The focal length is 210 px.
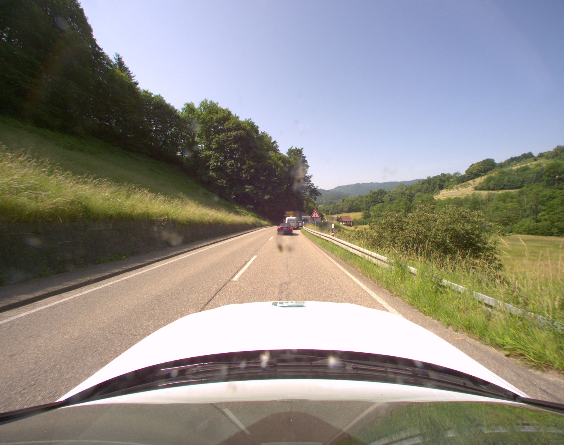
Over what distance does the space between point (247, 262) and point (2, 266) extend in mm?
6068

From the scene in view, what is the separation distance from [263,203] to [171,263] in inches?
1822

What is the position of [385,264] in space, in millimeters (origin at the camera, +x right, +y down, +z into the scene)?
(2600, 1131, 5532)

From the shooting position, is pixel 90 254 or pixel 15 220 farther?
pixel 90 254

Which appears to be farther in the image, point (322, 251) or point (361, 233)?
point (361, 233)

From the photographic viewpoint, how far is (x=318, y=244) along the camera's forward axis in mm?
13748

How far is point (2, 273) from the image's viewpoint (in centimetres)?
496

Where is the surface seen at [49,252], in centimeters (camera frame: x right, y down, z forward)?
(-683, 89, 608)

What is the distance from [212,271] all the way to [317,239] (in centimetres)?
1051

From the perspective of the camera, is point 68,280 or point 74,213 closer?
point 68,280

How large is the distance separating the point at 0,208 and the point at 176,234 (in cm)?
796

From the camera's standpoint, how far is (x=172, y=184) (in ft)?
135

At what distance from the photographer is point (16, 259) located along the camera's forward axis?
17.4 ft

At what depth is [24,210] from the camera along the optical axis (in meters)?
5.70

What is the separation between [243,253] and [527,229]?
346 feet

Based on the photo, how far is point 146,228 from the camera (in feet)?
34.4

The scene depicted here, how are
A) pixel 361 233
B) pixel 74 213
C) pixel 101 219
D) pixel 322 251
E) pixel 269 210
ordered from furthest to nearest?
pixel 269 210
pixel 361 233
pixel 322 251
pixel 101 219
pixel 74 213

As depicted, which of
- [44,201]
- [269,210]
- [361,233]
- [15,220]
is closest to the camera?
[15,220]

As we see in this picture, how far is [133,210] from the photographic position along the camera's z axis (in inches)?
384

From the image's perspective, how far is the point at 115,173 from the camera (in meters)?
24.4

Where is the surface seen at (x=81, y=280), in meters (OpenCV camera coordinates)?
(-5.24, 1.51, 5.41)

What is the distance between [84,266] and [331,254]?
9.18m

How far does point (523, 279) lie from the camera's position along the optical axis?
2441cm
